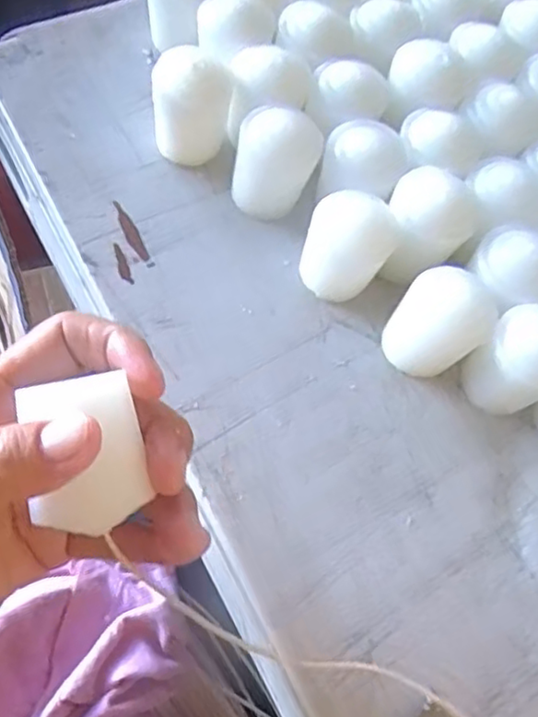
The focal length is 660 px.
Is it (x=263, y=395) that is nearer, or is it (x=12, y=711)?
(x=263, y=395)

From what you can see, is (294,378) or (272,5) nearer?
(294,378)

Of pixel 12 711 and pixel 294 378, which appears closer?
pixel 294 378

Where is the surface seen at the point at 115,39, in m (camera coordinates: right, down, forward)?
(-0.086, -0.178, 0.369)

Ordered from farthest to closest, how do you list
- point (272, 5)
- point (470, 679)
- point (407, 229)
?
point (272, 5) > point (407, 229) > point (470, 679)

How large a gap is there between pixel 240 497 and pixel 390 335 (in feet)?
0.337

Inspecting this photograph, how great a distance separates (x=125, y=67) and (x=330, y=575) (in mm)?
284

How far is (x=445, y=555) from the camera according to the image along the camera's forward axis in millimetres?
278

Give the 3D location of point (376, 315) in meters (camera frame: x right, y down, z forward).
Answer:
(0.051, -0.020, 0.320)

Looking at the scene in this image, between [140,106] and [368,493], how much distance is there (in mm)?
230

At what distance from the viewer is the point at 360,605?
26.5cm

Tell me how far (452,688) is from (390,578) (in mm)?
47

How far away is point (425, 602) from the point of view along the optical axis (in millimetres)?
270

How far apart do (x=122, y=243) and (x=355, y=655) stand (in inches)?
8.29

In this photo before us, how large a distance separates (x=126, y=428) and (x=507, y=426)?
0.639 ft

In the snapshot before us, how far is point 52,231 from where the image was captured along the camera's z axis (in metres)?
0.323

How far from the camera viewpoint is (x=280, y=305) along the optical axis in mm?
315

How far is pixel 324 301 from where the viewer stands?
319 millimetres

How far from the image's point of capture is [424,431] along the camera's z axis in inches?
11.83

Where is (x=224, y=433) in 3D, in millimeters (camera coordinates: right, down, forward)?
(-20, 33, 285)

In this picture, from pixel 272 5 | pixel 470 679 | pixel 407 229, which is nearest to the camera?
pixel 470 679

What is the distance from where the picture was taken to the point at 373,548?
0.900 feet

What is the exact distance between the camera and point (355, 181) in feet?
1.008
